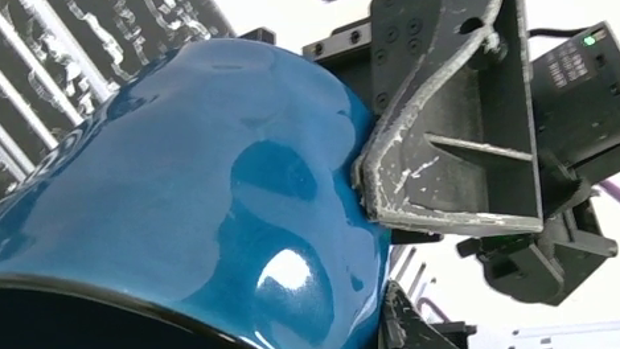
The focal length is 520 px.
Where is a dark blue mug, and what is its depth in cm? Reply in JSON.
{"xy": [191, 230], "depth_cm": 8.8}
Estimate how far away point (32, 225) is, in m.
0.087
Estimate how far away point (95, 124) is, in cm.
11.0
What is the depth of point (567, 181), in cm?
26.5
